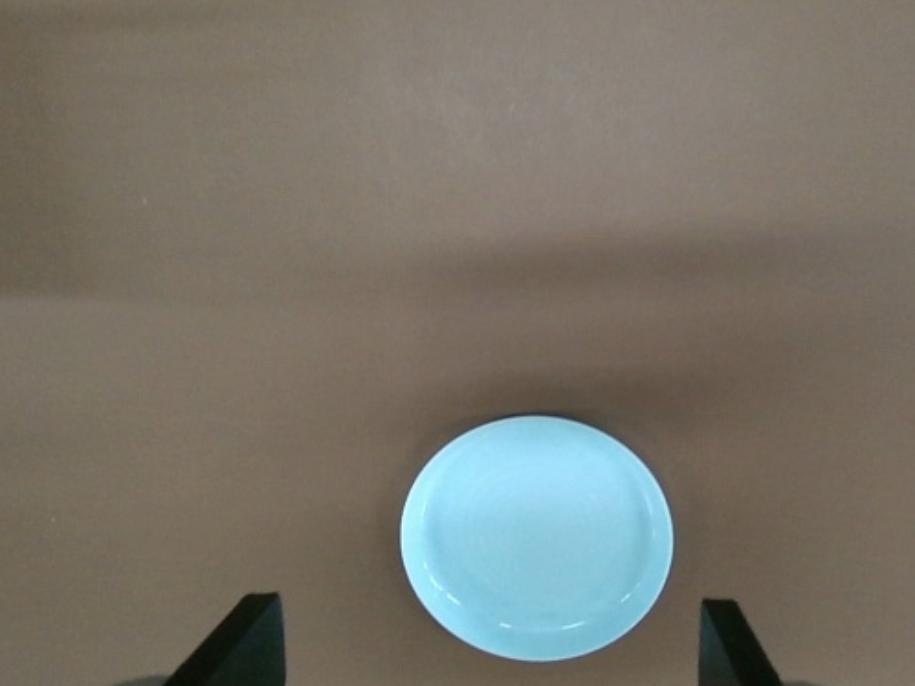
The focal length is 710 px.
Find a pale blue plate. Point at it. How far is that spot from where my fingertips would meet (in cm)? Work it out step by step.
Where the fingertips would meet: at (498, 617), depth ≈ 16.4 cm
Pale blue plate: at (534, 521), depth ≈ 49.0 cm
Forward = object depth − fingertip depth = 49.0 − 16.4 = 32.6 cm
Right of the fingertips ≈ 0.3 cm
Down from the fingertips ≈ 5.3 cm
Distance = √(forward² + right² + down²) = √(32.6² + 0.3² + 5.3²) = 33.0 cm
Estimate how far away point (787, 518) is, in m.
0.49
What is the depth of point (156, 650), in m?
0.53
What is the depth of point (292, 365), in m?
0.47
